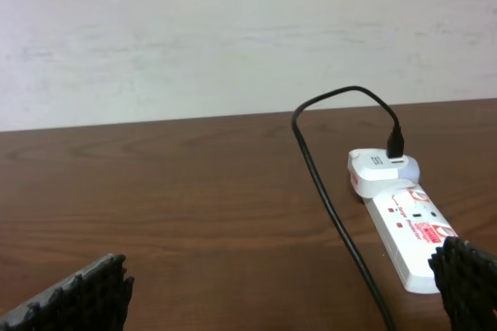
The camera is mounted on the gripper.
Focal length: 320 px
(1) If I crop the image to keep only what lies left of the gripper, will the charger at 383,172 still be in the crop?
Solution: no
(2) Which way should the charger at 383,172 slide to reach the nearer side edge of the photo, right or left?
Solution: right
